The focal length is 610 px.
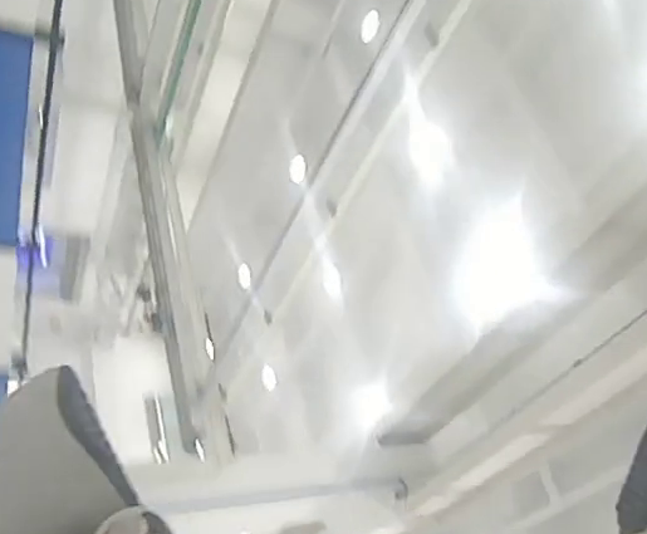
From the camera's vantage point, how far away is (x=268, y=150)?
21.429 ft

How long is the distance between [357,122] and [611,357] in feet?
10.00

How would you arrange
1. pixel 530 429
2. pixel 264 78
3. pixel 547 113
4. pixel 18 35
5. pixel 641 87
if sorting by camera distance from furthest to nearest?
pixel 264 78, pixel 530 429, pixel 547 113, pixel 641 87, pixel 18 35

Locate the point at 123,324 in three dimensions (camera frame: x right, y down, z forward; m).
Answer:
(-2.372, 0.698, 7.530)

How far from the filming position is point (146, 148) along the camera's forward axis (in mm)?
6474

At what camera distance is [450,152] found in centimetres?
546.3

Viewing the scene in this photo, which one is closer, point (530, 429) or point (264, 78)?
point (530, 429)

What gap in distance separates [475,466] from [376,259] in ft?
7.72

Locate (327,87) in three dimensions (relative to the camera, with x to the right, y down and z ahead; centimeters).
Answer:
(5.2, -157.0, 585.0)

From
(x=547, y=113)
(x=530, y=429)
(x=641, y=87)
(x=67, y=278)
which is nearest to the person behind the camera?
(x=641, y=87)

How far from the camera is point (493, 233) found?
5481 millimetres

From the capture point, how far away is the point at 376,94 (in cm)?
552.3

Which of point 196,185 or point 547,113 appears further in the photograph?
point 196,185

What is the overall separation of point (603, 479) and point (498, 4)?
4194 mm

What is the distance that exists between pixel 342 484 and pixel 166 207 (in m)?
3.62

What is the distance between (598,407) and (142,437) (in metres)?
5.15

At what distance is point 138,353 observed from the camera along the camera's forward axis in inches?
298.72

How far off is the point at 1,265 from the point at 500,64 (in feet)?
12.63

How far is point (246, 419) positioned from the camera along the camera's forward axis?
729.9 cm

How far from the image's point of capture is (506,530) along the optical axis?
5.94m

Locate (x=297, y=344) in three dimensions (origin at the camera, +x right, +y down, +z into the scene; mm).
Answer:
(-304, 877, 6955)

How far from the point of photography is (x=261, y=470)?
6.71m
